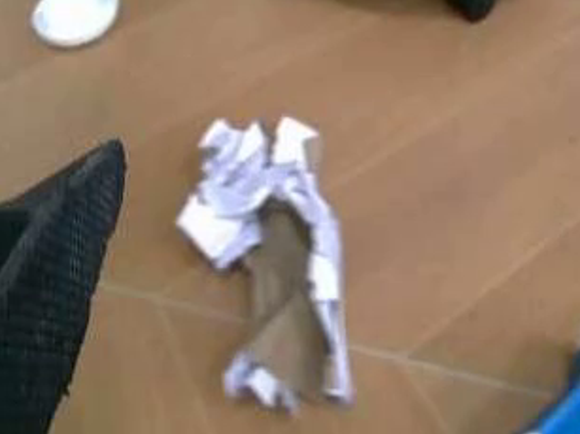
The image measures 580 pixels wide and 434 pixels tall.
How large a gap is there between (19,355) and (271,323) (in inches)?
14.85

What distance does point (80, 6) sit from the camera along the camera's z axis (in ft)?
2.31

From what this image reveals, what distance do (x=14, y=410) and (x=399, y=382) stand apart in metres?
0.41

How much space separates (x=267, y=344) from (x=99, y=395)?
0.446 feet

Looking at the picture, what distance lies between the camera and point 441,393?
46.3 centimetres

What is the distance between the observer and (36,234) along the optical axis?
0.08 meters

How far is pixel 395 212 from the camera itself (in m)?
0.55

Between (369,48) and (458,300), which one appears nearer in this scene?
(458,300)

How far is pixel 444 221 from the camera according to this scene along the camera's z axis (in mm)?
543

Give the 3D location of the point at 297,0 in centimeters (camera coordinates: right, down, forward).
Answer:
(1.0, -19.6, 71.9)

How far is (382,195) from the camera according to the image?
0.56 meters

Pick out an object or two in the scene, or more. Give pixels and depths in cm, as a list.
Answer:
- white disc lid [76, 12]: 70.1 cm
- floor [478, 206]: 54.9 cm
- crumpled paper wad [271, 259]: 49.8 cm

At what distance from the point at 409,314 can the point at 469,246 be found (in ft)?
0.25

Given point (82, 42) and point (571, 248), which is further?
point (82, 42)

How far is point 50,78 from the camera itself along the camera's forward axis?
0.67 meters

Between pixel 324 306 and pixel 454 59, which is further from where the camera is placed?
pixel 454 59

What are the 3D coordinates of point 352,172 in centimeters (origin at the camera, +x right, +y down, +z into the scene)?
(6.0, -3.3, 57.8)

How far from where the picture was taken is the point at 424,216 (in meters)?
0.55
